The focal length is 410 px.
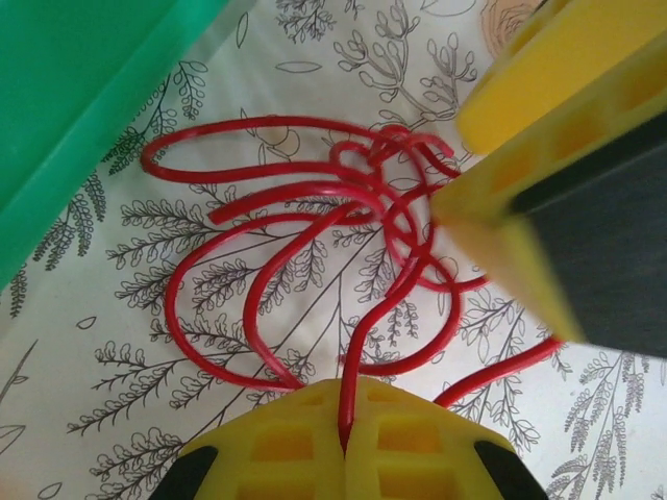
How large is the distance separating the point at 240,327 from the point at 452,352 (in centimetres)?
6.8

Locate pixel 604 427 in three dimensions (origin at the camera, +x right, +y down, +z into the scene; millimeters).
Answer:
(101, 66, 151)

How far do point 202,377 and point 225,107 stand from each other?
7.2 centimetres

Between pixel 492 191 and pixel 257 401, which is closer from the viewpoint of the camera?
pixel 492 191

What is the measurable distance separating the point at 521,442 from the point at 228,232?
4.68 inches

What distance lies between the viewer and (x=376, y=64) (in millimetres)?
129

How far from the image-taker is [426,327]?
0.128 metres

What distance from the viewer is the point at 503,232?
0.213 ft

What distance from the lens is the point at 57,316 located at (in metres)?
0.094

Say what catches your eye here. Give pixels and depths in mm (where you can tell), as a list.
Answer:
- red cable (313, 229)
- green bin (83, 93): 65 mm

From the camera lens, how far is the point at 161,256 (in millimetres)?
103

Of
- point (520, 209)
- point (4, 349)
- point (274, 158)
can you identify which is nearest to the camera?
point (520, 209)

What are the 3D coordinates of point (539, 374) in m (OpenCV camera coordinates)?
(0.071, 0.044, 0.142)

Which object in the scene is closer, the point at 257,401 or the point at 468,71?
the point at 257,401

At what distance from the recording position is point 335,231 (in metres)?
0.120

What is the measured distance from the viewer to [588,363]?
0.493 ft

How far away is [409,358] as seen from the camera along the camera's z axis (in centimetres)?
12.3
